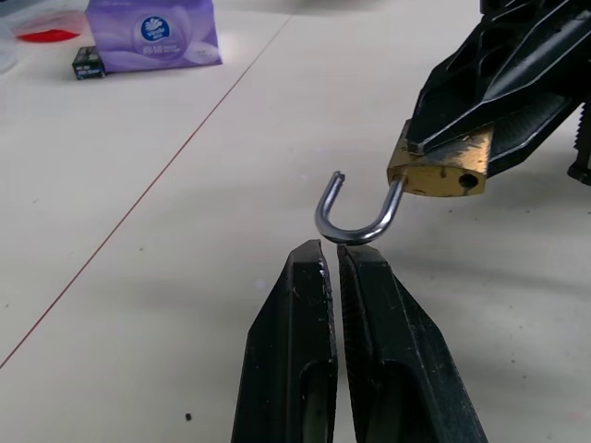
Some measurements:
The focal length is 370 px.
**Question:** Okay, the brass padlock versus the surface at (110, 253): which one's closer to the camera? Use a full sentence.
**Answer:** Out of the brass padlock and the surface at (110, 253), closest to the camera is the brass padlock.

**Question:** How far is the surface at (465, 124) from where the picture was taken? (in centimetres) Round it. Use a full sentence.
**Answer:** From the viewpoint of this photo, the surface at (465, 124) is 9 cm away.

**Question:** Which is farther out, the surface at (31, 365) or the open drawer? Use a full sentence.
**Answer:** I'd need a view that shows the open drawer, and this one doesn't.

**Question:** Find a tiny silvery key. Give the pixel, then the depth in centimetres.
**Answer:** I can't find the tiny silvery key in this picture.

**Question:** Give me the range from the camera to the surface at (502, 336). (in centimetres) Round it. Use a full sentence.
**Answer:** Seen from the camera, the surface at (502, 336) lies at a depth of 16 cm.

